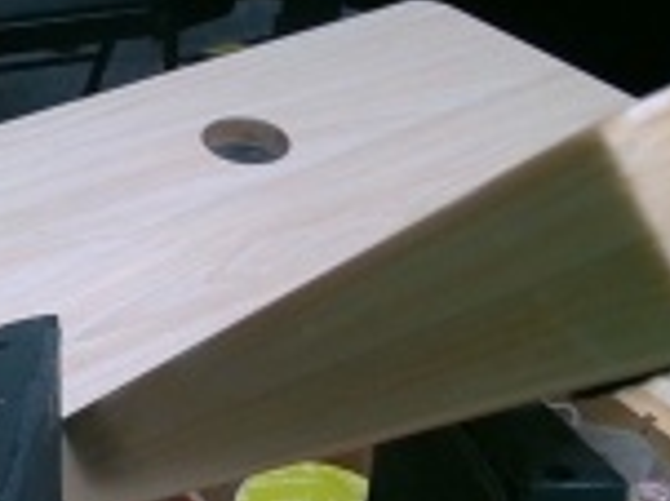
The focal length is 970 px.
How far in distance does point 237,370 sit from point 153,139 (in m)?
0.476

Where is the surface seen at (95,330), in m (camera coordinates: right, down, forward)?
(-0.104, 0.034, 0.410)

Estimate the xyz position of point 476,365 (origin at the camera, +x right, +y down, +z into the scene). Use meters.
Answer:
(0.008, 0.007, 0.060)

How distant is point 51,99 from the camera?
175.8 centimetres

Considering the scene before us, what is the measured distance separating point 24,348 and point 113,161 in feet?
1.429

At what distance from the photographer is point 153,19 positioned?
3.996 feet

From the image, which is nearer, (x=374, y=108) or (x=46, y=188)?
(x=46, y=188)

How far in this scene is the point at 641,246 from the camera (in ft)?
0.162

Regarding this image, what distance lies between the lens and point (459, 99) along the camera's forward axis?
635mm

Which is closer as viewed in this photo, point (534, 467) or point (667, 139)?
point (667, 139)

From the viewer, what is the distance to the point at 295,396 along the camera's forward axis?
0.074m

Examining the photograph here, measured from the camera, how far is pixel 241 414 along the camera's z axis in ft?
0.266

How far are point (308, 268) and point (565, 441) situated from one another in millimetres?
390

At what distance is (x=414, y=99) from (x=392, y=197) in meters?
0.113

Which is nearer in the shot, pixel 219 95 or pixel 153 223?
pixel 153 223

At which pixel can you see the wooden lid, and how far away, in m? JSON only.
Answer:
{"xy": [618, 241], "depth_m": 0.050}

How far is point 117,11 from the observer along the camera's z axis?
3.900ft

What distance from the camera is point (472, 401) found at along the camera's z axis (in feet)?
0.201
